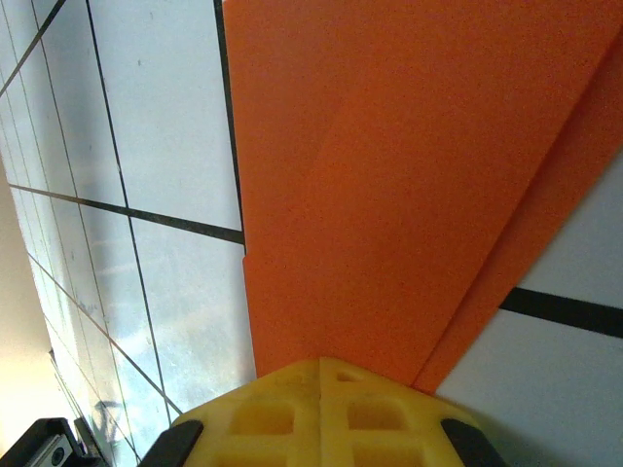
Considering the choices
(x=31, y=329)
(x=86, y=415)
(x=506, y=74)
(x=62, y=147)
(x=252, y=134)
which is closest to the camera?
(x=506, y=74)

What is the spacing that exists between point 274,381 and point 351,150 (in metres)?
0.048

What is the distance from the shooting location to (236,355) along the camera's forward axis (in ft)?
0.425

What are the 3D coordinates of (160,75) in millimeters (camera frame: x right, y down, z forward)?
(-49, -53, 124)

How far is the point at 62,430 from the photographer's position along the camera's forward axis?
0.478ft

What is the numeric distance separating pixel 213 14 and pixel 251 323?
0.083 m

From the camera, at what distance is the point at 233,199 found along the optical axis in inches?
4.27

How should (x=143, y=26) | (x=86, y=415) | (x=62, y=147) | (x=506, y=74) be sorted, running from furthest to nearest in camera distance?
(x=86, y=415) → (x=62, y=147) → (x=143, y=26) → (x=506, y=74)

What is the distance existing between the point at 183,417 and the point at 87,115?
0.600 ft

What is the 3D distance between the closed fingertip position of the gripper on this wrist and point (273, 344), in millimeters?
19

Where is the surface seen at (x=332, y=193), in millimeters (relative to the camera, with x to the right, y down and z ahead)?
(4, -9, 78)

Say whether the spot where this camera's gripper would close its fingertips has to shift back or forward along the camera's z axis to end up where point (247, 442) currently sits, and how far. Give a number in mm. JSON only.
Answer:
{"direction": "back", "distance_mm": 35}

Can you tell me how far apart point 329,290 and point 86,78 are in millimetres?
171

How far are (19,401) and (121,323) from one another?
0.615 meters

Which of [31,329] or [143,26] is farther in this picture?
[31,329]

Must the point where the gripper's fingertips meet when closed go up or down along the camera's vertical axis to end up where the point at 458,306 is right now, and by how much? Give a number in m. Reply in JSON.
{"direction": "up", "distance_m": 0.023}

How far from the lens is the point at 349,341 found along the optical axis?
0.275 feet

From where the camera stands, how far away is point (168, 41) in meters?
0.115

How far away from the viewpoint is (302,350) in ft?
0.319

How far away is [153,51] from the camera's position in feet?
0.406

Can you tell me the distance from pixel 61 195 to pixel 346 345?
0.284 meters

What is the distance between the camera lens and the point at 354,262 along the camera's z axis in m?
0.078

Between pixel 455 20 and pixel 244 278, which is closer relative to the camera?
pixel 455 20

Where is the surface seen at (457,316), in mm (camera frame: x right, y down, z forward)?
(24, 13, 64)

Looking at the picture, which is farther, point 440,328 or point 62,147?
point 62,147

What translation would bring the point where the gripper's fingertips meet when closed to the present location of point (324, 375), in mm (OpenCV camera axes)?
(1, -6, -13)

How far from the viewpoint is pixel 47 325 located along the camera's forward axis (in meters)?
0.604
